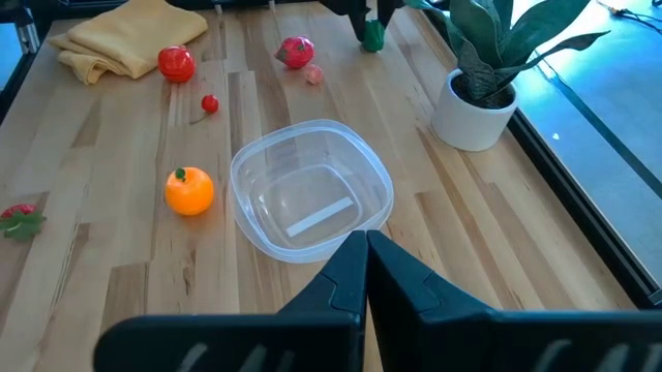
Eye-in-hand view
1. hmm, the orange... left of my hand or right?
left
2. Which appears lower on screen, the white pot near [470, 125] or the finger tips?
The finger tips.
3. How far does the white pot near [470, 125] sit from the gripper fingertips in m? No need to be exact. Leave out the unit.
0.40
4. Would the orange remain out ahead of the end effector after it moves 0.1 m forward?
Yep.
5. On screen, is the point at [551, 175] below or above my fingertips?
Above.
